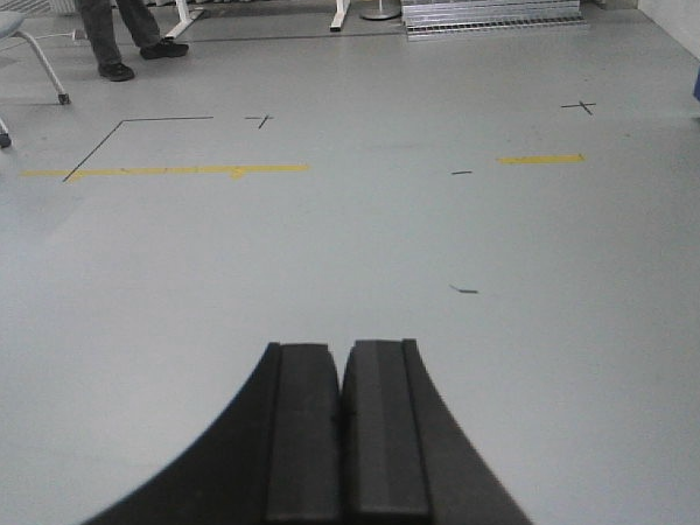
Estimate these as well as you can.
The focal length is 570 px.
- deeper object, the point at (49, 97) vs the point at (93, 414): point at (49, 97)
- point-to-point distance the point at (600, 205)–the point at (93, 414) (metres): 1.47
- depth diff the point at (130, 110) - the point at (600, 205) (metres): 0.92
- the point at (301, 341) z distance from camera (metres): 1.39
- farther from camera (the point at (179, 65) vs the point at (165, 127)): point at (179, 65)
- dist the point at (179, 65) to the point at (49, 97) (metres): 0.68
